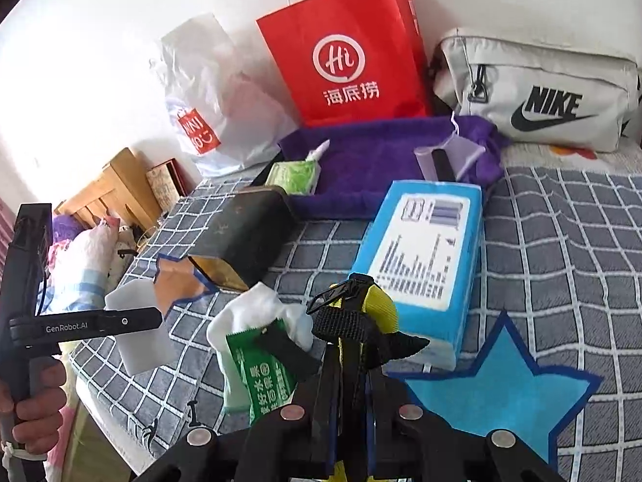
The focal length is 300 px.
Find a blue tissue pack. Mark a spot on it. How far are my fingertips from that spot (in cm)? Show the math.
Where the fingertips would meet: at (353, 359), depth: about 12.9 cm
Blue tissue pack: at (423, 258), depth: about 21.7 cm
Ahead = object depth - fingertip depth = 21.7 - 12.9 = 8.8 cm
Right of the fingertips: about 5.2 cm
Down from the fingertips: about -5.1 cm
Distance = sqrt(ahead^2 + right^2 + down^2) = sqrt(8.8^2 + 5.2^2 + (-5.1)^2) = 11.4 cm
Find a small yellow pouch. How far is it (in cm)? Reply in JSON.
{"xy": [382, 309], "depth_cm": 13.1}
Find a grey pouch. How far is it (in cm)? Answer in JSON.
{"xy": [540, 92], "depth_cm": 30.1}
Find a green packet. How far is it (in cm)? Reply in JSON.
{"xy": [257, 384], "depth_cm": 23.3}
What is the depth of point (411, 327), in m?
0.189
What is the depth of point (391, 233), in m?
0.242
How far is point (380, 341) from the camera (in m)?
0.119
